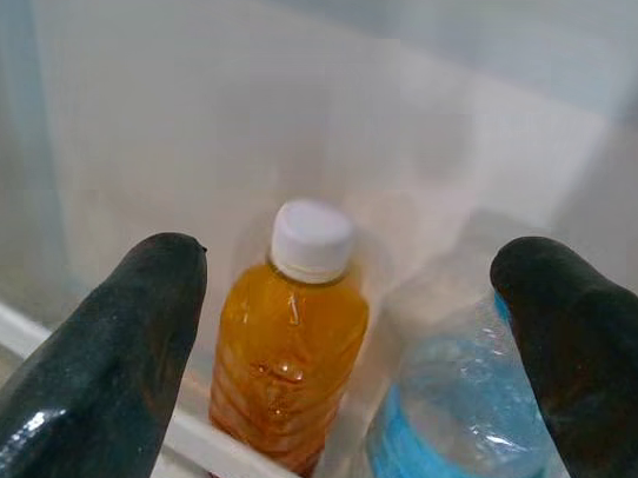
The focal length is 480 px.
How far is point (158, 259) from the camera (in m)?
0.083
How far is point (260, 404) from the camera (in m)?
0.173
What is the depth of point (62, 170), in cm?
25.5
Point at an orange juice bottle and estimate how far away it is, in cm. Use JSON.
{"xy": [288, 352], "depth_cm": 16.3}
